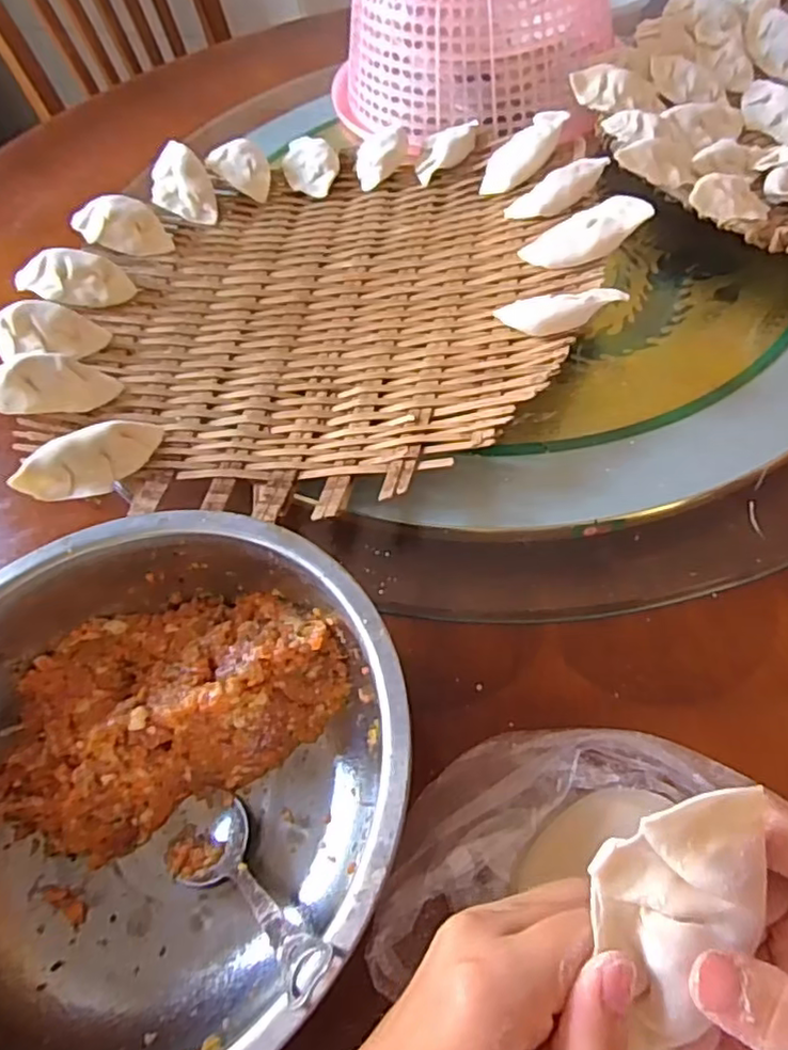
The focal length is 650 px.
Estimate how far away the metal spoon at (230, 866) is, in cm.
26.4
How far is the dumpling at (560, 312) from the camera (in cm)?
37.7
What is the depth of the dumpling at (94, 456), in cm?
35.9
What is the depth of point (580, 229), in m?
0.403
